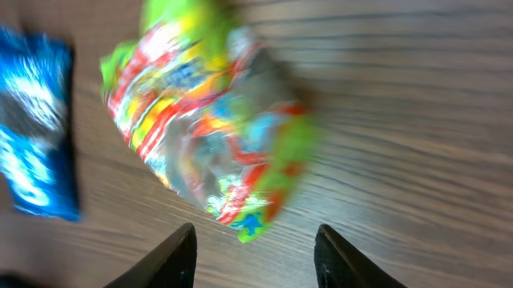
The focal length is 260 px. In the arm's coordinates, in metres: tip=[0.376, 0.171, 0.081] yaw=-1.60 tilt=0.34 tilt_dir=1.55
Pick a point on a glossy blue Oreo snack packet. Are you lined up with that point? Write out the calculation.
Glossy blue Oreo snack packet: pixel (36, 163)
Going straight down, the gripper lands at: (292, 158)
Offset right in the image ≈ -0.221 m
Offset up in the image ≈ -0.040 m
Image right, in the arm's axes = (cos(yaw), sin(yaw)) = (cos(-1.60), sin(-1.60)) = (-0.029, -1.000)
Image up, in the arm's axes = (-sin(yaw), cos(yaw)) = (1.000, -0.029)
Move = offset right × image right + offset up × image up = -0.221 × (-0.029, -1.000) + (-0.040) × (1.000, -0.029) = (-0.034, 0.222) m
Goal = tip + move = (0.376, 0.171) + (-0.034, 0.222) = (0.342, 0.393) m
Length of the move = √((-0.034)² + 0.222²) = 0.225 m
Lined up (within 0.02 m)? 0.225 ≥ 0.02, so no
